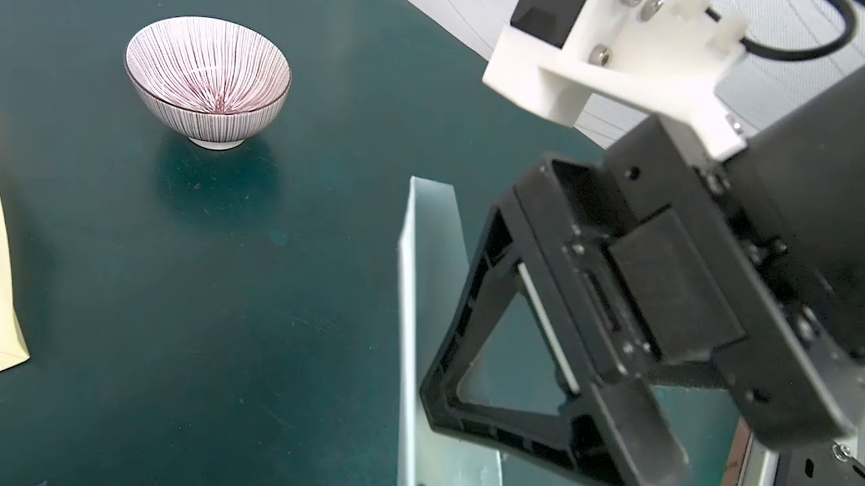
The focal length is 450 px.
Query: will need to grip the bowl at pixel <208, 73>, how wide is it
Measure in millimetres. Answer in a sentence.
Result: To grasp the bowl at pixel <208, 73>, the gripper must open about 114 mm.
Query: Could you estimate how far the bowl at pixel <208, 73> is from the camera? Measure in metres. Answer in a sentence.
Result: From where the picture was taken, the bowl at pixel <208, 73> is about 0.372 m away.
